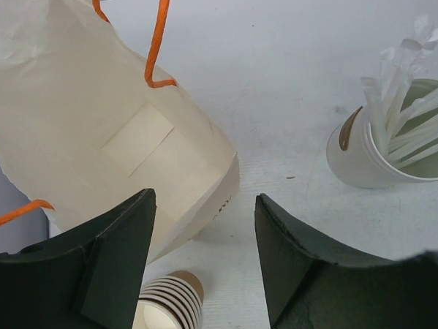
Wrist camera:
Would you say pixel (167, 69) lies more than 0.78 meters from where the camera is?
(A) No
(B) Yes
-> (A)
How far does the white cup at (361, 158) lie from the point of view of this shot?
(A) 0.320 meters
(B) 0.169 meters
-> (A)
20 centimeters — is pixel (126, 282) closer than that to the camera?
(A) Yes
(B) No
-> (A)
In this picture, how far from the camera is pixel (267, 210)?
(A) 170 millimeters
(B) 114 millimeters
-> (B)
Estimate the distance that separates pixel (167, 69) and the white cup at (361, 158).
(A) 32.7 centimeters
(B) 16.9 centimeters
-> (A)
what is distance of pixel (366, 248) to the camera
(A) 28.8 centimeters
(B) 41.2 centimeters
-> (B)
